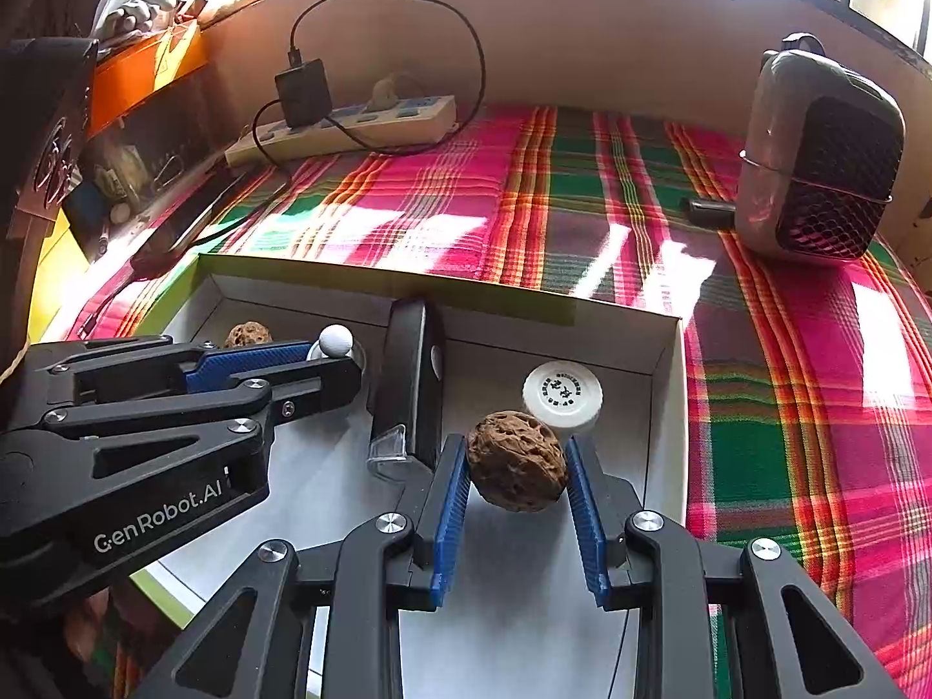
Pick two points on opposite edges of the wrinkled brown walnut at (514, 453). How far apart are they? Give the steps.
True size ≈ 2.9 cm
Edges: (507, 410), (525, 511)
Size in pixels = √((525 - 507)² + (511 - 410)²) = 103 px
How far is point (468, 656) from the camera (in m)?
0.093
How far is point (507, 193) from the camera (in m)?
0.247
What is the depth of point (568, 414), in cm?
12.4
